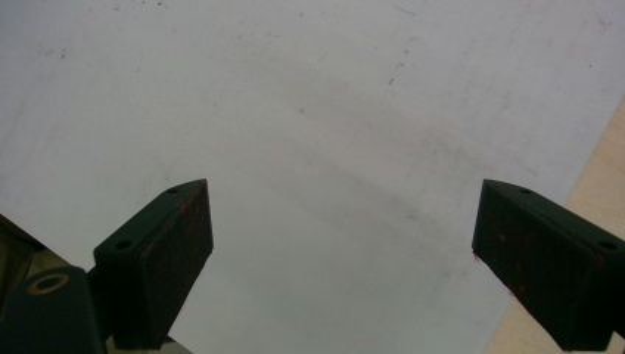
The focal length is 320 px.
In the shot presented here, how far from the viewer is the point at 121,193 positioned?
0.25 metres

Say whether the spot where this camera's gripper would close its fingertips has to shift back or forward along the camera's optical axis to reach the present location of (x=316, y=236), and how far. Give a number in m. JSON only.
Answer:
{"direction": "forward", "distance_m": 0.112}

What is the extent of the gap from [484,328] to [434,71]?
17.1 cm

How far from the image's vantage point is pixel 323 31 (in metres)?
0.24

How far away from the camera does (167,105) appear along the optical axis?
254mm

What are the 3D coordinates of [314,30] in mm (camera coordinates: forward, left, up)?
(241, -2, 110)

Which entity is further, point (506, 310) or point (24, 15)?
point (24, 15)

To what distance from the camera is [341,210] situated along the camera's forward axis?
22.4 centimetres

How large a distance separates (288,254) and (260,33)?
0.17m

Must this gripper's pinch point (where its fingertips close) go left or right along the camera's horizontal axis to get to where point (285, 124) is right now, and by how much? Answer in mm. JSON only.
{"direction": "left", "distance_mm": 29}

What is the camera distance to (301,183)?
231 millimetres

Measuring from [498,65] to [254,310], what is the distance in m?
0.24

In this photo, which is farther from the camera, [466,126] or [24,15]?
[24,15]

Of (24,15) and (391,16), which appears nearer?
(391,16)

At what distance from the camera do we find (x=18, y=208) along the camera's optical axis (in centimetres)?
27.1

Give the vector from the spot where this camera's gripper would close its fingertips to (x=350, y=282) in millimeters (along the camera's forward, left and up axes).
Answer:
(103, -17, -65)

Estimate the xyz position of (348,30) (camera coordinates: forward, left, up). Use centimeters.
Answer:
(23.6, -2.7, 10.8)

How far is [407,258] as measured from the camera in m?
0.21

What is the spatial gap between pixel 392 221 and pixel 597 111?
14.4 cm

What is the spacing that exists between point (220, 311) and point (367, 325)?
0.341 feet

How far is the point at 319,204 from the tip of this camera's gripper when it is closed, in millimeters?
116

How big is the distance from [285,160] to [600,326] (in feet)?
0.63

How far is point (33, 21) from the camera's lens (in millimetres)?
285

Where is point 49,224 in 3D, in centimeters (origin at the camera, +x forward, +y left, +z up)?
(26.2, 21.7, -4.0)

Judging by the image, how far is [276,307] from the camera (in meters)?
0.22
